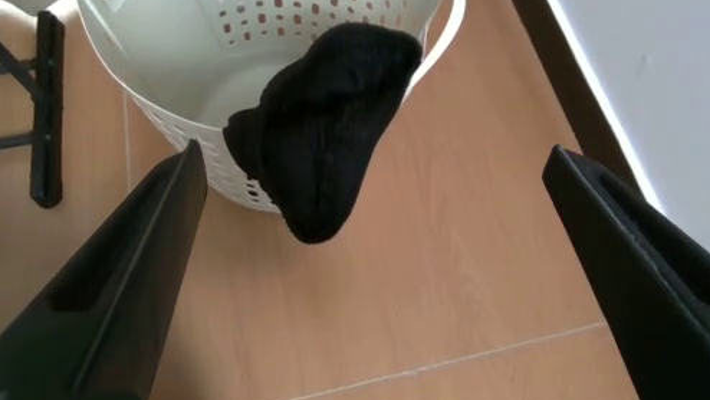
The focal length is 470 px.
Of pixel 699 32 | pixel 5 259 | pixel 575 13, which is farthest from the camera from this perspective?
pixel 575 13

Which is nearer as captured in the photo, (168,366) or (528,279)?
(168,366)

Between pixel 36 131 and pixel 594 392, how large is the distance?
3.267 ft

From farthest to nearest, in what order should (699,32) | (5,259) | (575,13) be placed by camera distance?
(575,13) > (5,259) > (699,32)

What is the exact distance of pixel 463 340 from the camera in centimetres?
73.8

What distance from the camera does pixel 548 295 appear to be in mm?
777

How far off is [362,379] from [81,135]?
63.7 cm

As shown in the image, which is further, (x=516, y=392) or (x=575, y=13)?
(x=575, y=13)

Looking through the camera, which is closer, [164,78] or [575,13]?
[164,78]

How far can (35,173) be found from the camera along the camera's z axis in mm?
757

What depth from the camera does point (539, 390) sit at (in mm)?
718

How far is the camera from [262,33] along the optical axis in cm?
82.3

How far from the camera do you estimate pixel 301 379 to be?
2.288ft

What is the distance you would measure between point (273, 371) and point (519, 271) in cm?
42.5

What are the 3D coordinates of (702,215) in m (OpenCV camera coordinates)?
(0.501, 0.022, 0.685)

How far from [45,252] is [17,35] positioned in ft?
1.54

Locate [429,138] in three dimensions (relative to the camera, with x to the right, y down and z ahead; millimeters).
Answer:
(138, -114, 871)

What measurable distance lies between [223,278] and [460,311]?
37.9 centimetres

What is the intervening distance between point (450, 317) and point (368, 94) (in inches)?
16.55

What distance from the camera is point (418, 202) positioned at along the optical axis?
82.1 centimetres

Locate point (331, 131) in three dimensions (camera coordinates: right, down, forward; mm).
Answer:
(-23, -68, 462)

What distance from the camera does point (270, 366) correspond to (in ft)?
2.30

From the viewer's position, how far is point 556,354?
74.2 cm
